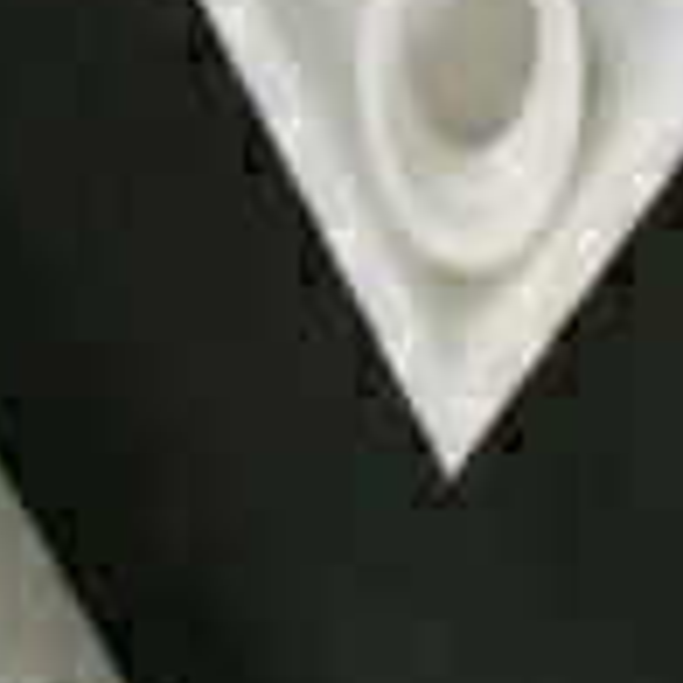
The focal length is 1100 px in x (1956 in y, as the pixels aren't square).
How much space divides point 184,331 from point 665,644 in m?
0.09

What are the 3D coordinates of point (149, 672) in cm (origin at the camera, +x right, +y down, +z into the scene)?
(-3.5, 3.4, 21.1)

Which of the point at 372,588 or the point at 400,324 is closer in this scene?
the point at 400,324

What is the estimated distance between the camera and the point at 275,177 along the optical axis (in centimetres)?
19.1

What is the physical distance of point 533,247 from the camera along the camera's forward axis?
16.5 centimetres

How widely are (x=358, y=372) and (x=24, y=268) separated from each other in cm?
5.8

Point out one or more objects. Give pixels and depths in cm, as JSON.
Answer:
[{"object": "round socket", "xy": [470, 45], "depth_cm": 18.0}]

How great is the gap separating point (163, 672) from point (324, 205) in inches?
2.92

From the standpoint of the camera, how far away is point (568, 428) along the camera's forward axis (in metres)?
0.20

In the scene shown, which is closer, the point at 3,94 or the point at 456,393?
the point at 456,393

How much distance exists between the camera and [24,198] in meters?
0.19

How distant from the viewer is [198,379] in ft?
0.65

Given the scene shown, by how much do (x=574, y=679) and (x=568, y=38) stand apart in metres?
0.08

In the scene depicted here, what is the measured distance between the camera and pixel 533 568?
0.20 m

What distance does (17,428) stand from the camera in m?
0.20

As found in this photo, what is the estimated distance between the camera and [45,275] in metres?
0.20

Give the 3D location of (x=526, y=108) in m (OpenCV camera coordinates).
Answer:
(0.030, -0.021, 0.174)
